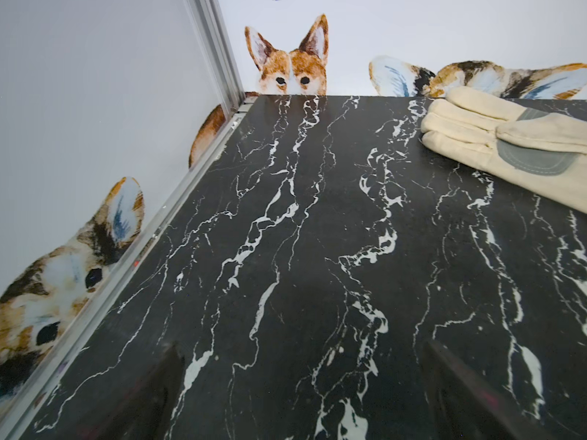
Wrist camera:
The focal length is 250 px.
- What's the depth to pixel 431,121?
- Somewhere near 30.3 cm.
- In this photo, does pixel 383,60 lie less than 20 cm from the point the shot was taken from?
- No
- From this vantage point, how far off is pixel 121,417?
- Somewhere near 6.5 cm.
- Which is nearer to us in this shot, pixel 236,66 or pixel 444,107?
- Pixel 444,107 is closer to the camera.
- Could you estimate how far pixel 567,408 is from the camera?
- Around 14.5 cm.
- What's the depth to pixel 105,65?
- Its depth is about 28.5 cm.
